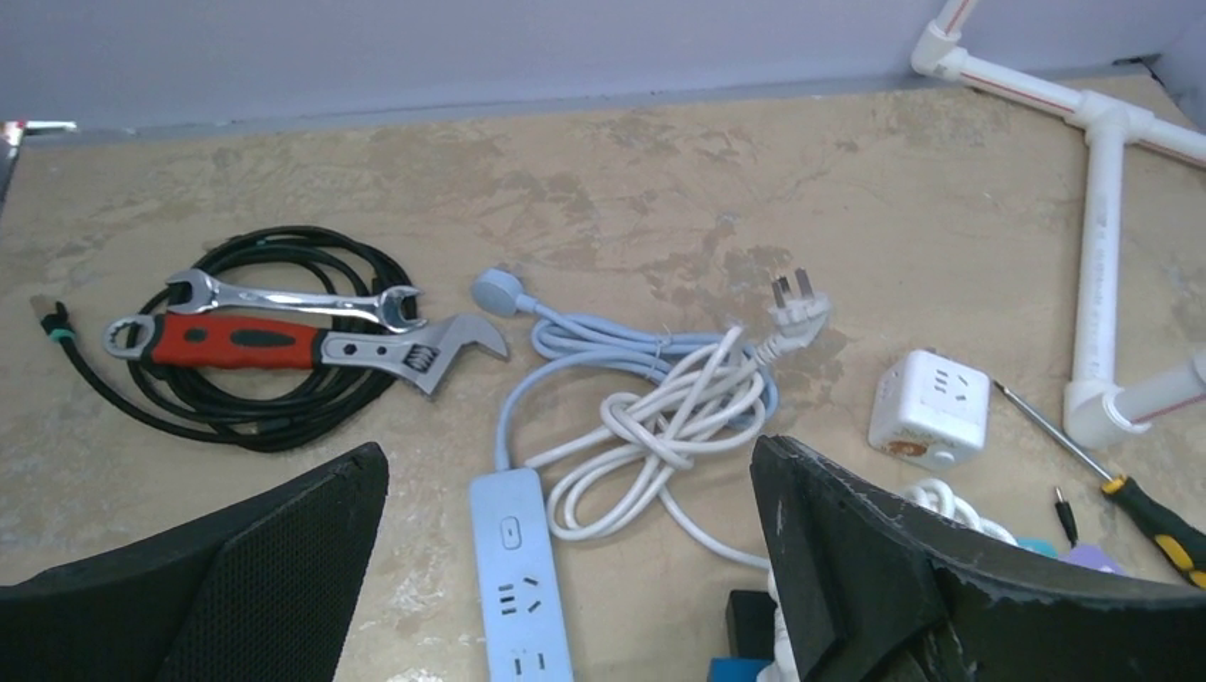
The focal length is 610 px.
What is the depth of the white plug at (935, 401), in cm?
42.0
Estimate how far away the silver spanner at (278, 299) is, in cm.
39.9
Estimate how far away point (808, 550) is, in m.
0.118
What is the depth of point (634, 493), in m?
0.375
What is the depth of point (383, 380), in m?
0.416
